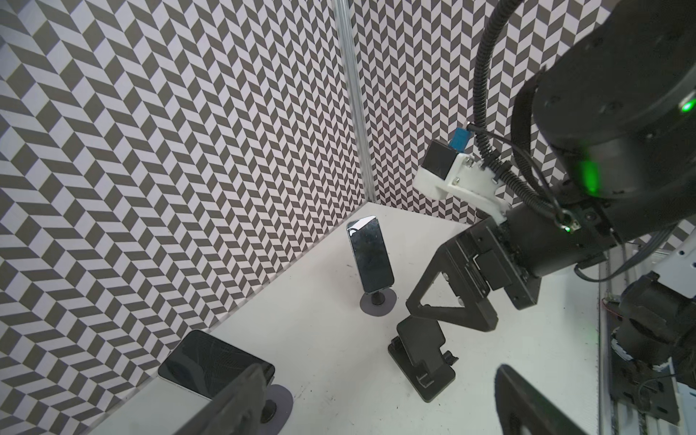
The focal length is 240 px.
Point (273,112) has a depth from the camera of 610 millimeters.
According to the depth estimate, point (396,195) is 940 millimeters from the camera.
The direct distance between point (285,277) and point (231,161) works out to 304 millimeters.
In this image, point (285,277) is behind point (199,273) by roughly 121 millimeters.
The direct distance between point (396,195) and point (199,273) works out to 662 millimeters.
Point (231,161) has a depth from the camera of 557 millimeters.
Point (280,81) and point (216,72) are 151 millimeters apart.
